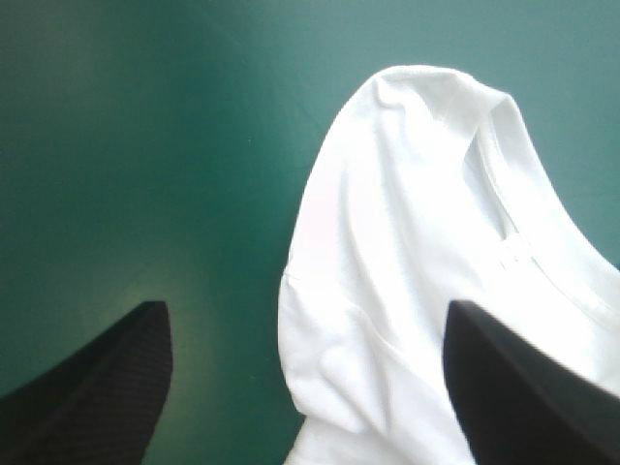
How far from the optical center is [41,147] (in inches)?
11.18

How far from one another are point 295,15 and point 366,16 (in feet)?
0.13

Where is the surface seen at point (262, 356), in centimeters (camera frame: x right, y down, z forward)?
(-2.6, 8.6, 27.8)

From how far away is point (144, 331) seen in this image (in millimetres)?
101

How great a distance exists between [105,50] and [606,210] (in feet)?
0.97

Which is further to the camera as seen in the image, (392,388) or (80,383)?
(392,388)

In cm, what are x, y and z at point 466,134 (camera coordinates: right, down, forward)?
(8.7, -4.0, 26.1)

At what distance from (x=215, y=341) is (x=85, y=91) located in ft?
0.54

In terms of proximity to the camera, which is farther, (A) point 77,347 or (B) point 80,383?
(A) point 77,347

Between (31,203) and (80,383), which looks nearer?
(80,383)

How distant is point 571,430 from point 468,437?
0.142 ft

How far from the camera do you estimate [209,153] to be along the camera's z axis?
0.28 meters

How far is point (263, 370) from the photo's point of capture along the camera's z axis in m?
0.28

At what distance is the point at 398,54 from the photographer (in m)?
0.27

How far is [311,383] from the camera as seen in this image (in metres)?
0.26

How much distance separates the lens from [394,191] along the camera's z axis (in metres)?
0.27

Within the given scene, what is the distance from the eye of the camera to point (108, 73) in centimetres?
28.1

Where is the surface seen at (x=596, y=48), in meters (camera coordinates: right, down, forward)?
(0.158, -0.087, 0.263)

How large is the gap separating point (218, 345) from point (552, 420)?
0.756ft

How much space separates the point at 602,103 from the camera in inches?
10.39

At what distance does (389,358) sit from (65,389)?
20.8cm
